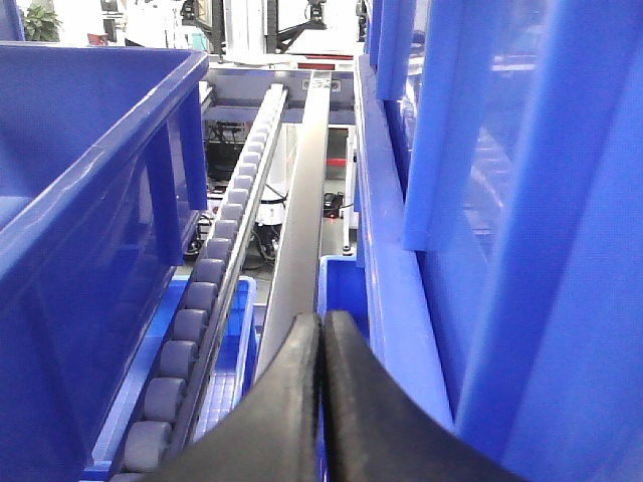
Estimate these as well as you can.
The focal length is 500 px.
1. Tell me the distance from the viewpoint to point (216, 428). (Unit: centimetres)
7.0 cm.
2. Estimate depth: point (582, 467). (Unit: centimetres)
11.3 cm.
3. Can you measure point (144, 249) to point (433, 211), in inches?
10.0 in.
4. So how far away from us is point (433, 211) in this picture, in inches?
7.8 in.
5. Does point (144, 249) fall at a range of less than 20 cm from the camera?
Nope.
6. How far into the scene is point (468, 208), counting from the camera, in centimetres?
20.4 cm.
